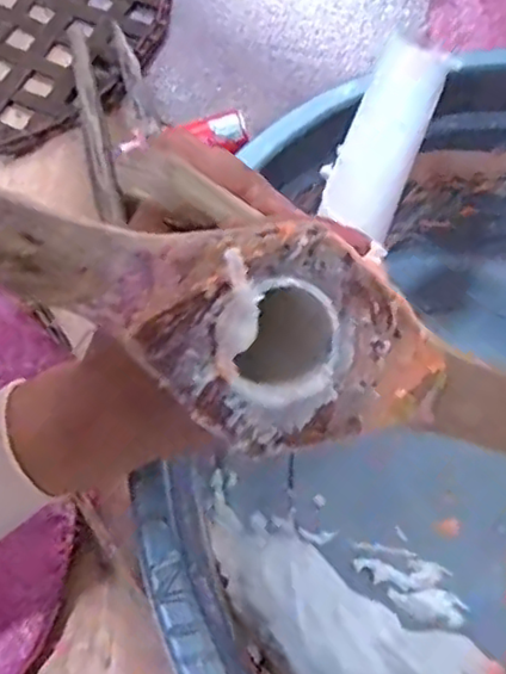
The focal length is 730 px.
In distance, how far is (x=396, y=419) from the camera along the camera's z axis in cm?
24.7

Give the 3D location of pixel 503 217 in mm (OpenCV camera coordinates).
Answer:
(170, -85, 519)

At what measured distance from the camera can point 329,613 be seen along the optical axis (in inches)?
12.86

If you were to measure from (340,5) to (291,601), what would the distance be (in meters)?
0.525

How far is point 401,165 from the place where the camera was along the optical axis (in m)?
0.330

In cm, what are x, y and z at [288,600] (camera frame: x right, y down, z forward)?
(1.3, 10.6, 33.9)

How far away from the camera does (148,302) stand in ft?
0.687

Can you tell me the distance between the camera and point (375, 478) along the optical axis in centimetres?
50.0

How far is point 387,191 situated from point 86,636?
0.302m

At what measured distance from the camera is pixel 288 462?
498 mm

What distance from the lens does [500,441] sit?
0.859 feet

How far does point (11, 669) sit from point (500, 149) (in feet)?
1.354

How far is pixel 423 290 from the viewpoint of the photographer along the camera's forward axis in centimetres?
56.0

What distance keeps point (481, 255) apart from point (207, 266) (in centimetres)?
37.9

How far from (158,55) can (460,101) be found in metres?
0.290

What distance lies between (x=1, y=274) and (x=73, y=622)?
0.310m

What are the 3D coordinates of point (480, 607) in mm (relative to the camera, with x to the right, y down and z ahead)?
(127, 149, 479)

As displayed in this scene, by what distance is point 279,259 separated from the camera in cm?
22.1
